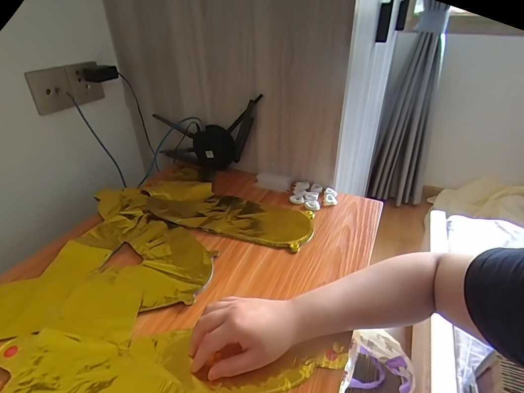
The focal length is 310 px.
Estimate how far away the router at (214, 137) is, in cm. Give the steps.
Endpoints: (153, 116), (263, 95)
Physical size: about 28.8 cm
Size in the image = sqrt((263 - 153)^2 + (116 - 95)^2) = 112 px
Depth = focal length * physical size / size in the image = 310 * 28.8 / 112 = 79.7 cm
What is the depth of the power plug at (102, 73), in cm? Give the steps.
Endpoints: (83, 76), (118, 71)
Physical size: about 8.6 cm
Size in the image = sqrt((118 - 83)^2 + (76 - 71)^2) = 35 px
Depth = focal length * physical size / size in the image = 310 * 8.6 / 35 = 76.2 cm
